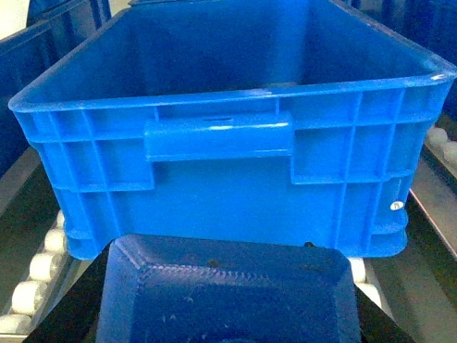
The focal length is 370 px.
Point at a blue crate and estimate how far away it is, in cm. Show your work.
Position in the image: (229, 151)
Edge pixels: (15, 115), (440, 111)
Span in pixels = √((440 - 15)² + (115 - 111)²) = 425 px
Physical span ≈ 30.1 cm
Depth = focal length × physical span / span in pixels = 370 × 30.1 / 425 = 26.2 cm
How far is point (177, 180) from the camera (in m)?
0.29
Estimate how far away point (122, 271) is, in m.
0.07
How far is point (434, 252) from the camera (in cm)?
31.1
